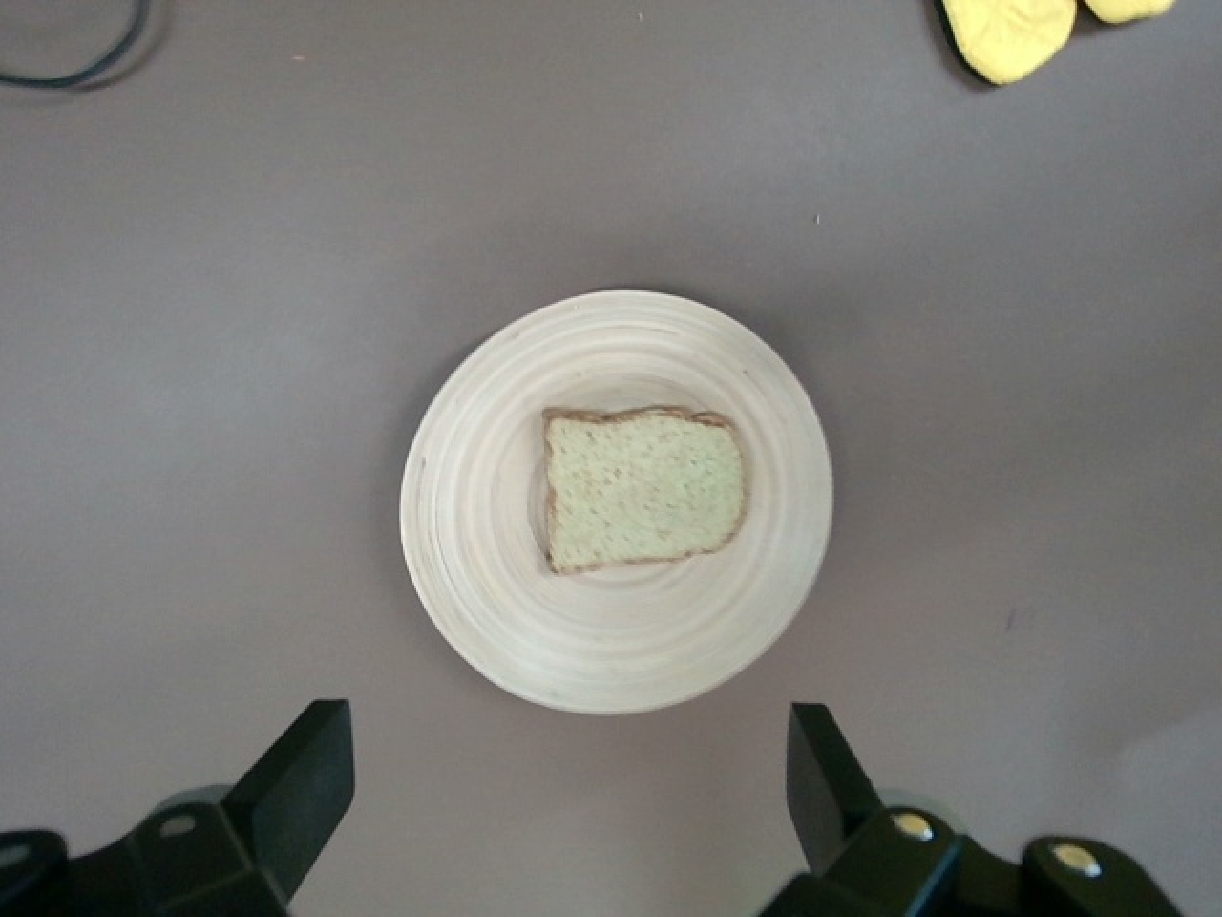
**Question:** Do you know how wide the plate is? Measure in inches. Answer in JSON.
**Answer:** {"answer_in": 12.2}

